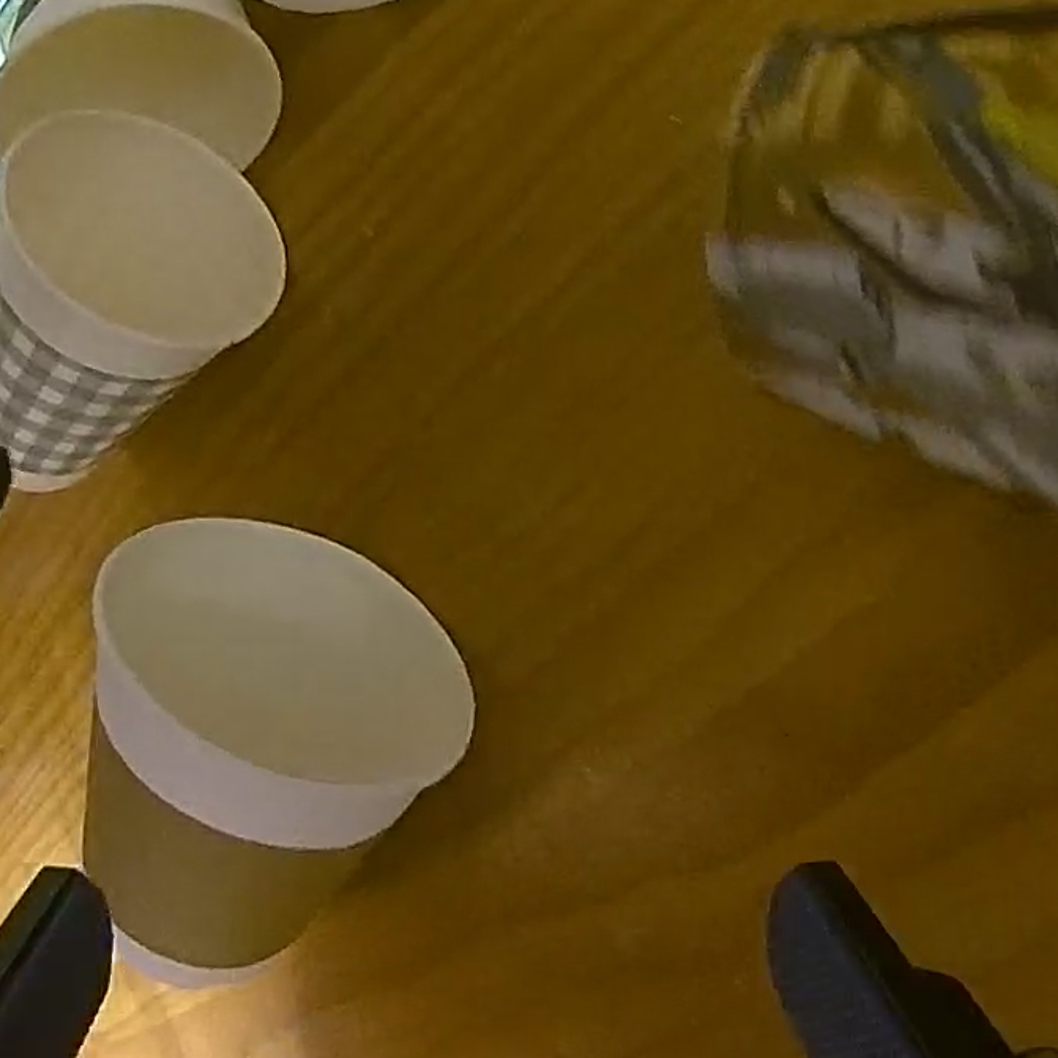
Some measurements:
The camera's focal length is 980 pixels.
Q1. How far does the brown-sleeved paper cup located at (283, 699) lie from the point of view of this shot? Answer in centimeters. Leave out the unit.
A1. 15.9

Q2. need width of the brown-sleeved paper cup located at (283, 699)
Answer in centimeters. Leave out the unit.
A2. 6.3

